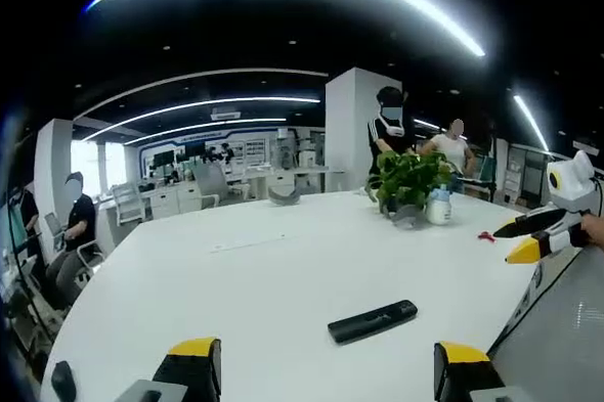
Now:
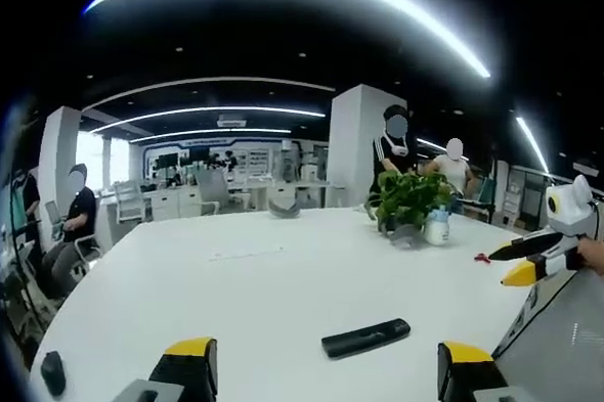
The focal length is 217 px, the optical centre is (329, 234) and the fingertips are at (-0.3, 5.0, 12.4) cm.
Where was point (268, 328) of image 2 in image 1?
[272, 318]
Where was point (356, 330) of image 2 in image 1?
[362, 313]
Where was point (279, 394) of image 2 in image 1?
[285, 385]
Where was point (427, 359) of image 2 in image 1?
[429, 348]
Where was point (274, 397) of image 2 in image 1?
[280, 389]
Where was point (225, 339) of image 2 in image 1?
[229, 333]
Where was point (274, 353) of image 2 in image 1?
[279, 343]
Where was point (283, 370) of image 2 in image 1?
[288, 360]
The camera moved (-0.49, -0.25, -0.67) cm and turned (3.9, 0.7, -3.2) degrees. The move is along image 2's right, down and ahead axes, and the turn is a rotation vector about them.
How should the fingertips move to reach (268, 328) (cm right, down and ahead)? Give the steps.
In image 1: (272, 318)
Lens distortion: small
Without the rotation = (272, 318) rotated by (-3.9, -0.7, 3.2) degrees = (262, 332)
Parallax in x = 262 - 268 = -6 px, too small to triangulate
Depth ≈ 33.0 cm
Right of the camera ≈ -10.3 cm
Down from the camera ≈ 15.8 cm
From the fingertips = (right, down, depth) - fingertips = (-10.3, 15.8, 33.0) - (-0.3, 5.0, 12.4) = (-10.0, 10.8, 20.6) cm
Between the fingers? no
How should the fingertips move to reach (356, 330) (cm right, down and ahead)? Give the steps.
In image 1: (362, 313)
Lens distortion: small
Without the rotation = (362, 313) rotated by (-3.9, -0.7, 3.2) degrees = (355, 332)
Parallax in y = 332 - 330 = 2 px, too small to triangulate
Depth ≈ 32.3 cm
Right of the camera ≈ 4.2 cm
Down from the camera ≈ 15.3 cm
From the fingertips = (right, down, depth) - fingertips = (4.2, 15.3, 32.3) - (-0.3, 5.0, 12.4) = (4.5, 10.3, 19.9) cm
Between the fingers? no
